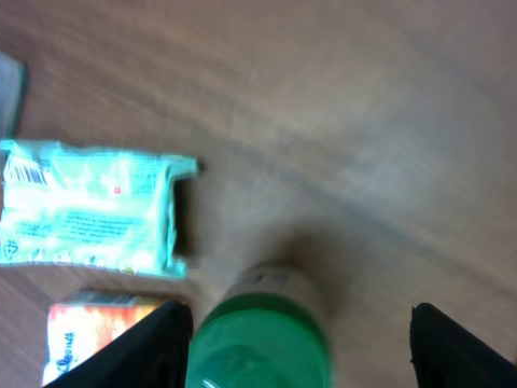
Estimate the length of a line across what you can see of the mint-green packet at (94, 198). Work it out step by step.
Actual size: about 6.8 cm
Endpoints: (90, 266), (98, 148)
Apparent size = sqrt((98 - 90)^2 + (266 - 148)^2) = 118 px
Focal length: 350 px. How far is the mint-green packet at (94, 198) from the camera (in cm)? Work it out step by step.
Depth = focal length * actual size / apparent size = 350 * 6.8 / 118 = 20.2 cm
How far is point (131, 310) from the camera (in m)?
0.204
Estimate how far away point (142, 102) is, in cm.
22.6
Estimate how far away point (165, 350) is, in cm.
7.9
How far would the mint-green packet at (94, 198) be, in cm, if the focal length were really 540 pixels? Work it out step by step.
Depth = focal length * actual size / apparent size = 540 * 6.8 / 118 = 31.1 cm
